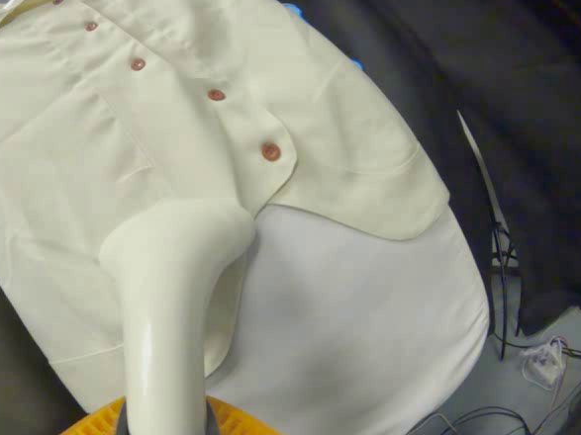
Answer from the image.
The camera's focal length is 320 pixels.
- What's the z-distance of the garment steamer @ (167, 343) from the camera, in mm? No need to be exact. Don't use digits.
- One hundred nine millimetres
- What's the z-distance of the spot at pixel (187, 395) from the camera, in mm? No need to be exact. Don't use digits.
- Ninety-eight millimetres
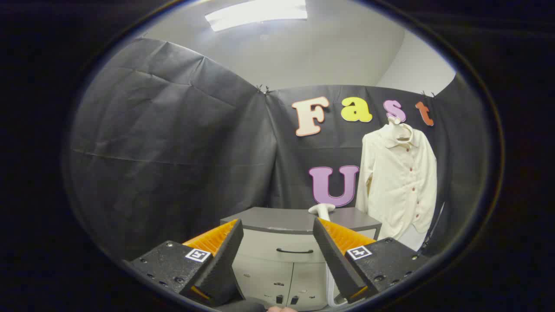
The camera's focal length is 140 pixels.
- What's the z-distance of the dark handle @ (295, 251) from the camera, in mm? No need to be exact. Don't use digits.
- Three hundred thirty-eight millimetres
- What's the z-distance of the grey cabinet @ (277, 221) from the camera, in mm? No need to be exact. Don't use digits.
- Four hundred forty-one millimetres
